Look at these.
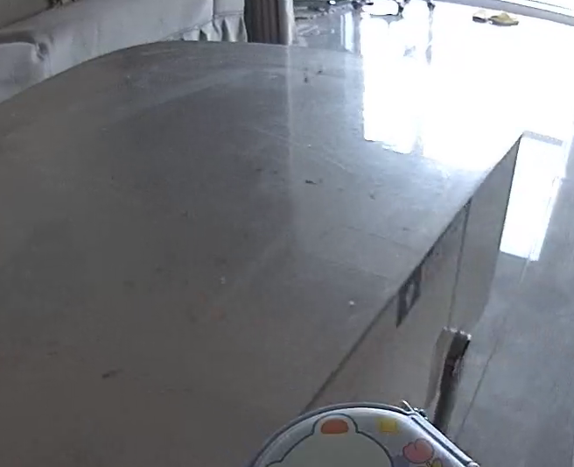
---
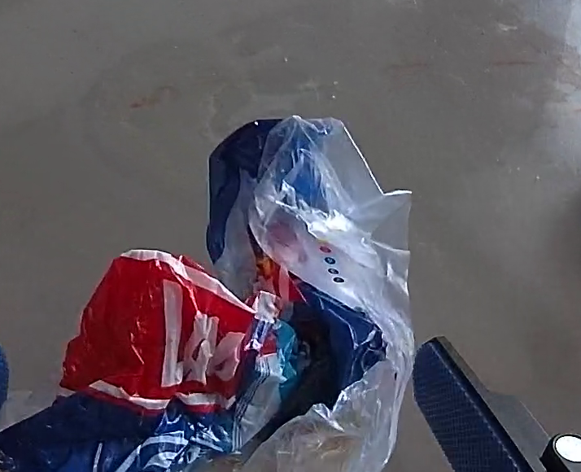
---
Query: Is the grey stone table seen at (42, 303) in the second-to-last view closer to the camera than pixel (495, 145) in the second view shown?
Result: no
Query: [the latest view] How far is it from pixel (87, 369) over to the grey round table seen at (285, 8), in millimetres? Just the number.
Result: 278
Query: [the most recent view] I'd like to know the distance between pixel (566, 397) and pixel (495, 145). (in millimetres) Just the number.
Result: 119
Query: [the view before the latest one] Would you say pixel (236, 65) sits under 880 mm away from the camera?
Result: yes
